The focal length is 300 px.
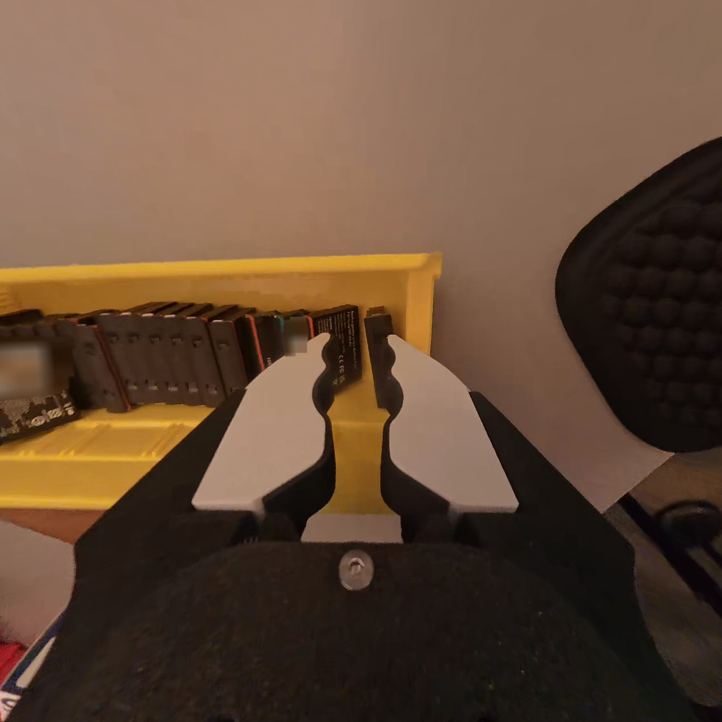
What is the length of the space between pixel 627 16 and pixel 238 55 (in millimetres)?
184

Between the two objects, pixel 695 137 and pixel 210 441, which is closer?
pixel 210 441

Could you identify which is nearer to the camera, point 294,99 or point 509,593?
point 509,593

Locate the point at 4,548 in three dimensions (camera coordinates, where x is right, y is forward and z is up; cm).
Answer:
(-28.3, 24.1, -14.9)

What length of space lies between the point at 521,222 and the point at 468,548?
18.1 centimetres

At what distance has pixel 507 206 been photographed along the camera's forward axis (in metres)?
0.171

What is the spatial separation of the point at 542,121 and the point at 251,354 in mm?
201

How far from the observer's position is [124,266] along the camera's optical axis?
0.095m

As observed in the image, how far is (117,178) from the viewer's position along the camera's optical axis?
7.02 inches

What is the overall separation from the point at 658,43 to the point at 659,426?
0.682 feet

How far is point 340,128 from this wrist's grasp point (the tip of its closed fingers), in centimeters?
11.7

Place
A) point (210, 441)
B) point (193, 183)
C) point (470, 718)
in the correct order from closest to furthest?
point (470, 718)
point (210, 441)
point (193, 183)

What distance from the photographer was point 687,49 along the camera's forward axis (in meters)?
0.141

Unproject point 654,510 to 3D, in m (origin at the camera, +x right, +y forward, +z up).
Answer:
(1.098, 1.132, -0.559)

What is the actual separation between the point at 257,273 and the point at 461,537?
8.9cm

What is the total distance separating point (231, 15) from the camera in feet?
0.482

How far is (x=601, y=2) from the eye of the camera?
13.7 centimetres

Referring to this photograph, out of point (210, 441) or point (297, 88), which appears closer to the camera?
point (210, 441)

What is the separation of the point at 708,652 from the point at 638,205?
98.55 inches

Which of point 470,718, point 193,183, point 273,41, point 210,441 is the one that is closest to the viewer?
point 470,718

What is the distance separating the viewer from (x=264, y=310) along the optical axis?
20.4cm

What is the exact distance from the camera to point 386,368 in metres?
0.125

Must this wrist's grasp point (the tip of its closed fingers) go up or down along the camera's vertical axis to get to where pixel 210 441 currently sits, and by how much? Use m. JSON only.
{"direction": "down", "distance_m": 0.030}

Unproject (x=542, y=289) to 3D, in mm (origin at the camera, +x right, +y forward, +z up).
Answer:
(112, 188, 44)

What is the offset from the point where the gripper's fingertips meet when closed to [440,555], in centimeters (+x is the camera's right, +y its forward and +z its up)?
(1.4, -9.2, -4.2)

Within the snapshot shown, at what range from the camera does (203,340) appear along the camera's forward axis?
16.9cm

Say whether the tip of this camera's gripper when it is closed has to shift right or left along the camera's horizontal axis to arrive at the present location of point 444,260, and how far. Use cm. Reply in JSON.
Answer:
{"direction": "right", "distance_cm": 5.2}
